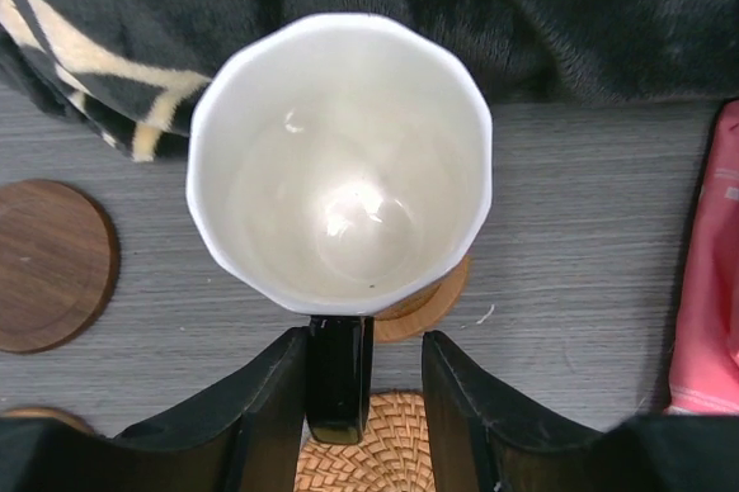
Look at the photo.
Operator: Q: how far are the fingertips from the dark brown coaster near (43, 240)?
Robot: 19.7 centimetres
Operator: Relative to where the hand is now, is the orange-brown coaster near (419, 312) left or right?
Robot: right
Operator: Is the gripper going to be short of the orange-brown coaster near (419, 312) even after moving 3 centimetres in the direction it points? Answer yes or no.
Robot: yes
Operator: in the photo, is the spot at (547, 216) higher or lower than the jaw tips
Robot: higher
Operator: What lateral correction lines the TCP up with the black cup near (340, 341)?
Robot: 0.6 centimetres left
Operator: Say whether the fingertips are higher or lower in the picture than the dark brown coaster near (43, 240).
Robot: lower
